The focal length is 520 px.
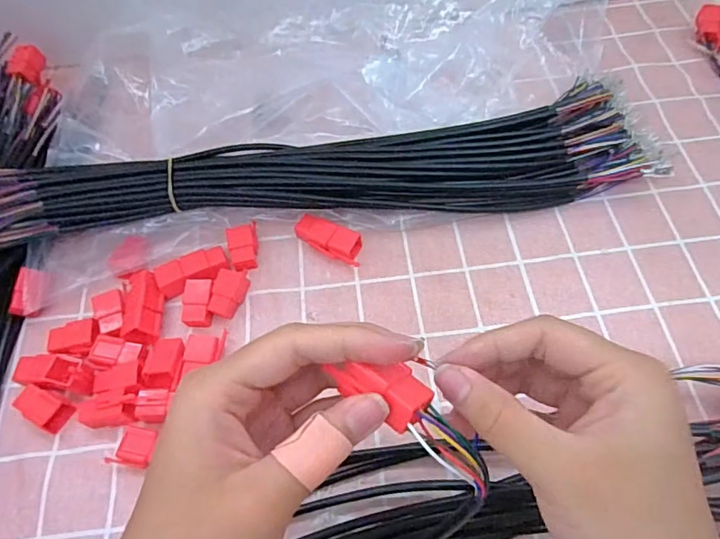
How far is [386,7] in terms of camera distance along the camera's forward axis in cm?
45.3

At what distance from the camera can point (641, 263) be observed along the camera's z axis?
1.199 feet

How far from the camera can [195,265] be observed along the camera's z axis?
37.1 centimetres

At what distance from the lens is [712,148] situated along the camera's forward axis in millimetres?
414

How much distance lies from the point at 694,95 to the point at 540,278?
0.783ft

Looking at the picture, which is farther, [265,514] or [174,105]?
[174,105]

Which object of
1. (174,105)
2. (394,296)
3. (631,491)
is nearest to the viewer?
(631,491)

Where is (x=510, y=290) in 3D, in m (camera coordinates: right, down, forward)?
(0.106, 0.015, 0.363)

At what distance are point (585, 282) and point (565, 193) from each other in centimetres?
7.4

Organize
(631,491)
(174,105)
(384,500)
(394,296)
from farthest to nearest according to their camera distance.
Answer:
(174,105) → (394,296) → (384,500) → (631,491)

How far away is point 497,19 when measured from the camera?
433 millimetres

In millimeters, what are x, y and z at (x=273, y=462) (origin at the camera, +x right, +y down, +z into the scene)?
(-29, 64, 174)

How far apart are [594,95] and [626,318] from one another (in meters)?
0.181

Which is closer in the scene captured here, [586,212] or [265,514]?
[265,514]

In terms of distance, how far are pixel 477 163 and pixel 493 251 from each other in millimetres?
70

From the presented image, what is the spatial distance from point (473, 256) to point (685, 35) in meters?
0.321

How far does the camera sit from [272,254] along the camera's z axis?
0.392 metres

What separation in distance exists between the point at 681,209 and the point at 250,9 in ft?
1.272

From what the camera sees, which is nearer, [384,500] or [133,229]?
[384,500]

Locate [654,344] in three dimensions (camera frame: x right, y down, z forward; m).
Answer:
(0.193, 0.049, 0.335)

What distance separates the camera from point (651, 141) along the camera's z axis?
15.26 inches

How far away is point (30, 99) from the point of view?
0.444 metres

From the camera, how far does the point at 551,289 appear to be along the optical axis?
36.1 centimetres
